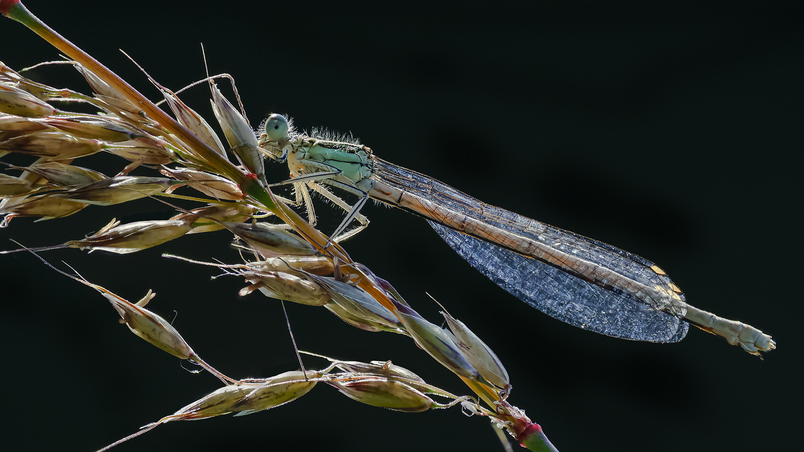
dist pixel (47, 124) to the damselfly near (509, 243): 2.6 centimeters
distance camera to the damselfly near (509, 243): 3.6 centimeters
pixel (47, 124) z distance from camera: 1.8 centimeters
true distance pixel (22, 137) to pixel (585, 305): 2.9 centimeters
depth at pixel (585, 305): 3.3 centimeters
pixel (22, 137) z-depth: 1.8 centimeters
